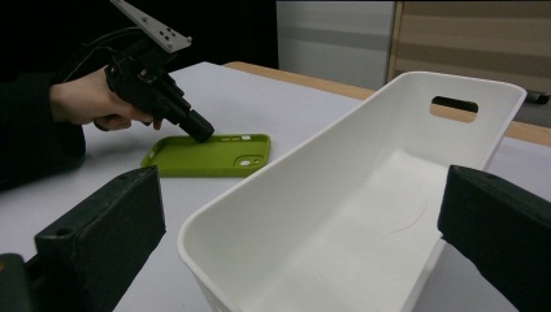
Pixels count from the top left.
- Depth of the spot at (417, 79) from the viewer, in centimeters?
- 27.7 centimeters.
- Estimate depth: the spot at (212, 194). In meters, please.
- 0.293 meters.
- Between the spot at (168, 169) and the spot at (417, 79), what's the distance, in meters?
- 0.282 meters.
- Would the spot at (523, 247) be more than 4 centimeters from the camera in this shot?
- Yes.
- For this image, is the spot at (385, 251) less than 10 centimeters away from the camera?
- No.
